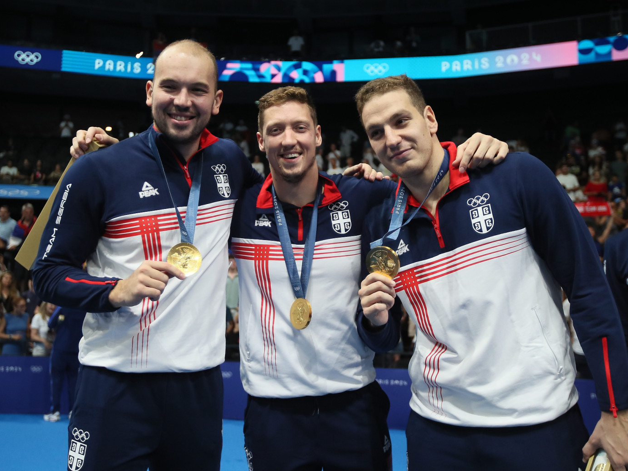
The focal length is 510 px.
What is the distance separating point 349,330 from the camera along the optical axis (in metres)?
2.46

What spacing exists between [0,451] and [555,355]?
6096mm

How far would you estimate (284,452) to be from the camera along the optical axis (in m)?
2.33

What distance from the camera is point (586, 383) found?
225 inches

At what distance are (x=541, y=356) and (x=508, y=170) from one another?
0.73 meters

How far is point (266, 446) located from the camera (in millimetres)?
2353

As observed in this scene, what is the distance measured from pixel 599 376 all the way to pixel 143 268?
1.70 m

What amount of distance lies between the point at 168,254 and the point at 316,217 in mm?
741

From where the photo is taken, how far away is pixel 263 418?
2.40m

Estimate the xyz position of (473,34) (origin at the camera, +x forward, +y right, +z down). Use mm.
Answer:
(15168, 4685, -5910)

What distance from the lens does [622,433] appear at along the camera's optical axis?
1.77m

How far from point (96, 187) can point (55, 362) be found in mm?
5535

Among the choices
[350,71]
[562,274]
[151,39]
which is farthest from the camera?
[151,39]

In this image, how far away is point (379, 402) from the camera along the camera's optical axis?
8.25 ft

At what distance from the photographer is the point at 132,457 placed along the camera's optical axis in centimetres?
212

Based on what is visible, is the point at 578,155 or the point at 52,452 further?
the point at 578,155

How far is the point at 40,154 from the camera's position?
54.5 ft

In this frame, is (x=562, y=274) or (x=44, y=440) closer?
(x=562, y=274)

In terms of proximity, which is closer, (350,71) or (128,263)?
(128,263)

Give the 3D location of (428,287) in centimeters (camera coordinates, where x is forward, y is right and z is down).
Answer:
(210, 47, 21)

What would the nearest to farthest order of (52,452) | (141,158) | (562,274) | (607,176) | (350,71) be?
1. (562,274)
2. (141,158)
3. (52,452)
4. (607,176)
5. (350,71)

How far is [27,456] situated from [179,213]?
15.7 feet

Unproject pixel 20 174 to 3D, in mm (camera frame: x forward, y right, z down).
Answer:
(14466, -8332, -1728)
